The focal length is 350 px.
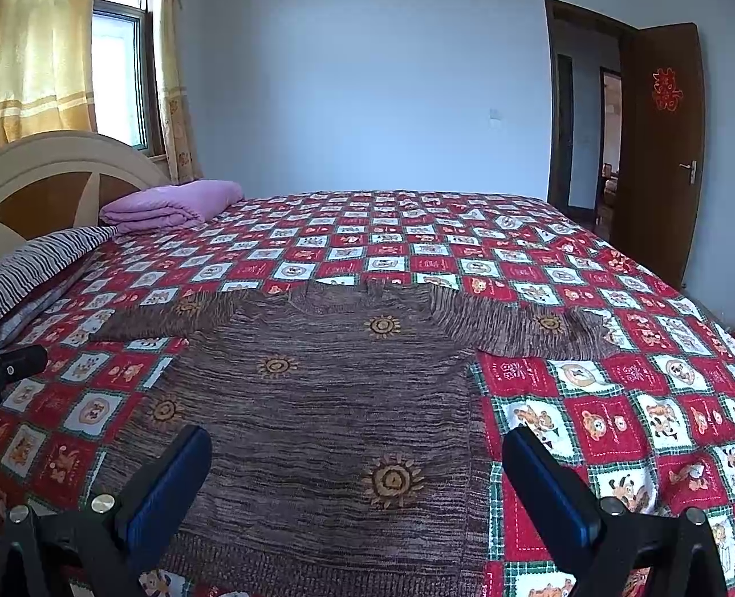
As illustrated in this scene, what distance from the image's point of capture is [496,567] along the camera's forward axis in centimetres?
20.2

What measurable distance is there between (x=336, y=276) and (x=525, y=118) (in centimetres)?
221.2

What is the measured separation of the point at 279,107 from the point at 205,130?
522 millimetres

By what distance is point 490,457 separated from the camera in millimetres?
291

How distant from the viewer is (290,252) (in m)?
0.824

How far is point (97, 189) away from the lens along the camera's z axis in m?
1.149

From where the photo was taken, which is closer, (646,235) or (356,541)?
(356,541)

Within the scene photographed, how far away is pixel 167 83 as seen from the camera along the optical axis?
1.462 m

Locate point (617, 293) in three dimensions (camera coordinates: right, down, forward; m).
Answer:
(0.518, -0.021, 0.592)

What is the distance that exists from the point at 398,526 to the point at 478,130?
2444mm

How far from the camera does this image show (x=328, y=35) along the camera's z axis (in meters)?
1.822

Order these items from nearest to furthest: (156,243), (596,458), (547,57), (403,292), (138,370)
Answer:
(596,458) < (138,370) < (403,292) < (156,243) < (547,57)

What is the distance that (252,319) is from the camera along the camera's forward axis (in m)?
0.551

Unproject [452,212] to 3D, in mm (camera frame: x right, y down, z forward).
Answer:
(292, -299, 1161)

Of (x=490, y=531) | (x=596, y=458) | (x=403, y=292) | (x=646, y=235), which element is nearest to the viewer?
(x=490, y=531)

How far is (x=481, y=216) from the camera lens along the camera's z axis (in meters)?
1.081

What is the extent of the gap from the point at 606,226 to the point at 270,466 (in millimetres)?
4646

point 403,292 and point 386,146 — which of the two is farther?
point 386,146

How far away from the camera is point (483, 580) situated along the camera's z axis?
0.195m

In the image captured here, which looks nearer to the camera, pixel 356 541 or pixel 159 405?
pixel 356 541

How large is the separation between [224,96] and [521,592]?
102.45 inches

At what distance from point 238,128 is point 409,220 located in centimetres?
167.7

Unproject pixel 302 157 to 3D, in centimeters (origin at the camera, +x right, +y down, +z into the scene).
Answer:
(-42.4, -95.2, 218.6)
